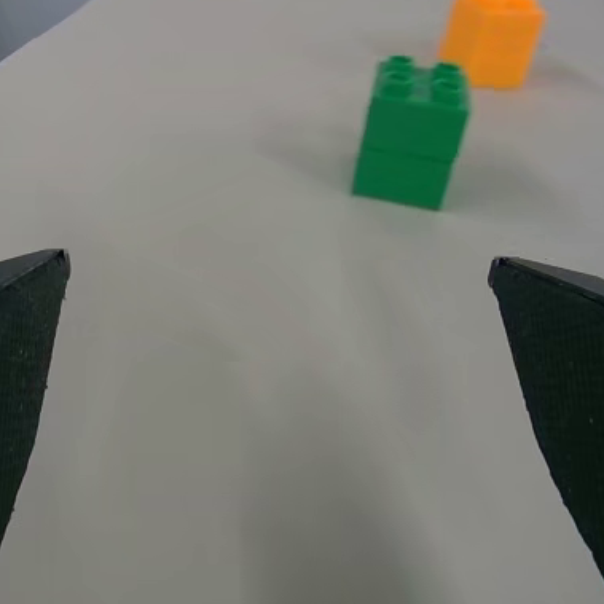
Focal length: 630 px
Ignore everything else; how wide is the green cube near (418,115)?
Roughly 0.030 metres.
Depth reading at the orange-yellow cube near (491,35)?
Roughly 0.285 metres.
Along the viewing direction, how far away is the green cube near (418,115)?
Close to 0.202 metres.
